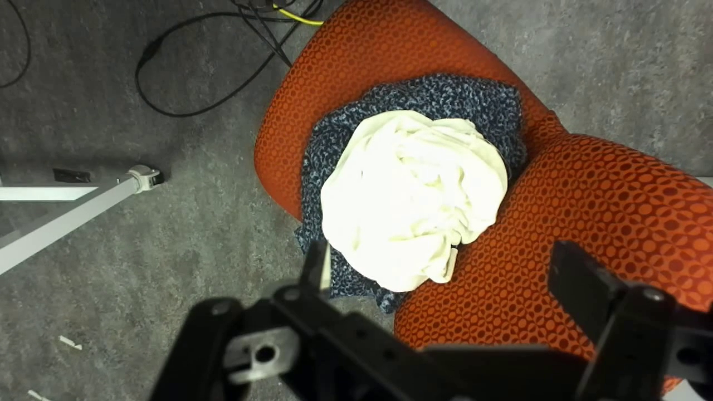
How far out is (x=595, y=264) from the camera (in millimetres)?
133

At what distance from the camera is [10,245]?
89.6 centimetres

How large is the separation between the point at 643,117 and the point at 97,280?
2015mm

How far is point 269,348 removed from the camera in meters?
0.115

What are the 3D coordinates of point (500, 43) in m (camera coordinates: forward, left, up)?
(1.188, -0.411, 0.459)

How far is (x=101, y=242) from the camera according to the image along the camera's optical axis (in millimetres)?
1575

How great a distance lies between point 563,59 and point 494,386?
1.312 metres

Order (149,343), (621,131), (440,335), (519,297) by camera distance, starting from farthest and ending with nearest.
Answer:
(149,343) > (621,131) > (440,335) > (519,297)

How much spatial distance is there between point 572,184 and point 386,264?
0.310m

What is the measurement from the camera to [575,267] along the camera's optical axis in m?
0.140

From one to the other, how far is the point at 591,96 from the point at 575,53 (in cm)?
13.5

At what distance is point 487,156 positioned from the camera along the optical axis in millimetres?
653

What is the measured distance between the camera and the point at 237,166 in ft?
4.664

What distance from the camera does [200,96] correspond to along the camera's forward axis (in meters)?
1.332

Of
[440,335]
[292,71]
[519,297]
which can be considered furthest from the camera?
[292,71]

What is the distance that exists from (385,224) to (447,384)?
0.586 meters

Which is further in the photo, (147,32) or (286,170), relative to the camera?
(147,32)

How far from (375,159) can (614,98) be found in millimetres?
946

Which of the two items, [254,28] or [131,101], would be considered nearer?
[254,28]

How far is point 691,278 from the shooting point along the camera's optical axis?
396 millimetres

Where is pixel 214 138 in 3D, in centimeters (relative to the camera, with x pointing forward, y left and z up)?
(138.6, 49.0, 21.3)

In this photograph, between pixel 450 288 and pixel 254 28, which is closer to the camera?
pixel 450 288

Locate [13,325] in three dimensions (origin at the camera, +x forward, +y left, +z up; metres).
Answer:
(1.752, 1.479, -0.533)
